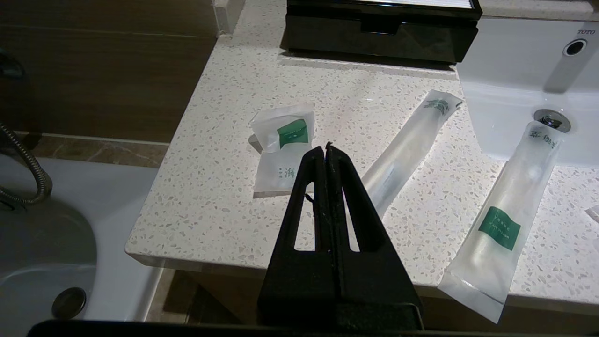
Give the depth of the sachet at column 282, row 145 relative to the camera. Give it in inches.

11.0 inches

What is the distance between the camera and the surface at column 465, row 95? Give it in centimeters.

57.8 centimeters

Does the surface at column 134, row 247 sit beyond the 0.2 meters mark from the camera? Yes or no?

yes

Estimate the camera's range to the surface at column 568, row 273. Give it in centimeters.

23.7 centimeters

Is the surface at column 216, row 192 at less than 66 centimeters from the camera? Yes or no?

yes

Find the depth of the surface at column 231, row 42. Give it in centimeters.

40.8 centimeters

